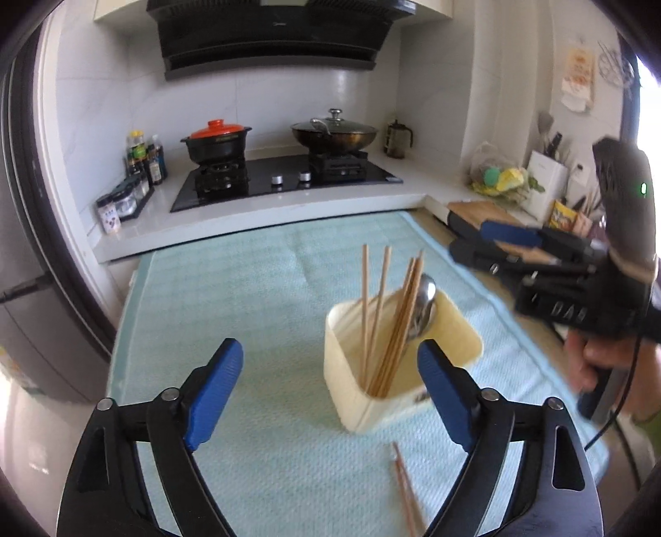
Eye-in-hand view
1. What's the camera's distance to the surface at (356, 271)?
0.535 metres.
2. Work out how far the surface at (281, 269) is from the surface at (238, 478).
0.400 metres.
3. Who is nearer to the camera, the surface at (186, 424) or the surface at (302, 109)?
The surface at (186, 424).
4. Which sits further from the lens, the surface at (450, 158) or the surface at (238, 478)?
The surface at (450, 158).
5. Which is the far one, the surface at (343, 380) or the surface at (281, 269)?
The surface at (281, 269).
